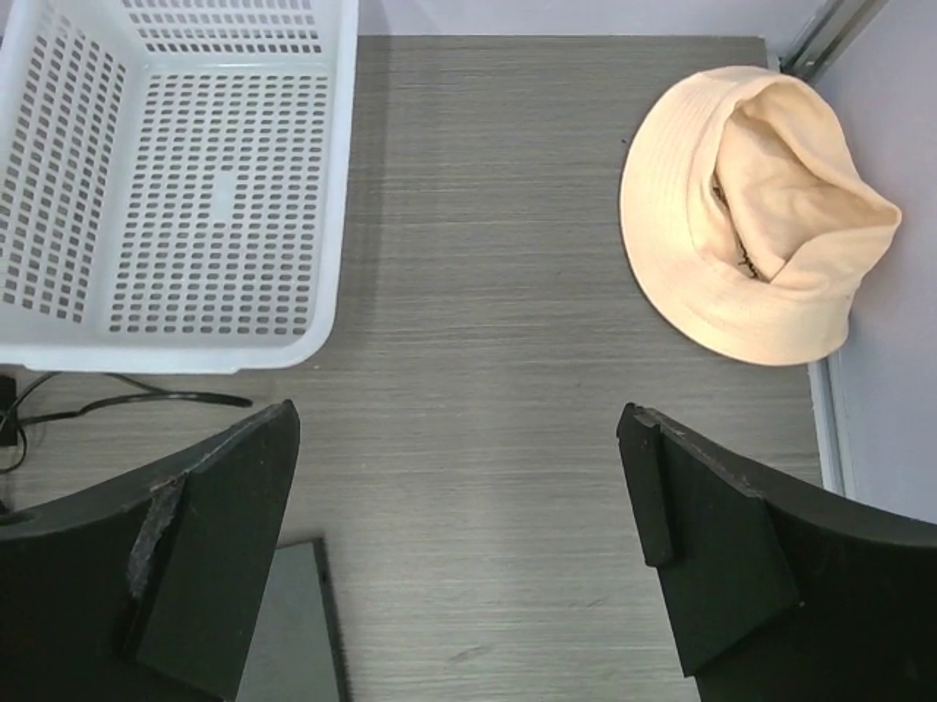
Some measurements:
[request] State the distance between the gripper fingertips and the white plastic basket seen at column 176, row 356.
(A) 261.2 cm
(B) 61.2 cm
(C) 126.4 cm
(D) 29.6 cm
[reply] (D)
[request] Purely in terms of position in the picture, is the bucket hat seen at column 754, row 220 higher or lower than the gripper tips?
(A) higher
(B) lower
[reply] (A)
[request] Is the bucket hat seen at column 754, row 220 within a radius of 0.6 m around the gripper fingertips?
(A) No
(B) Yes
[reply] (B)
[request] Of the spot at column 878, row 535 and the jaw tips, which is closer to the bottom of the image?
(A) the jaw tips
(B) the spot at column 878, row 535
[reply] (B)
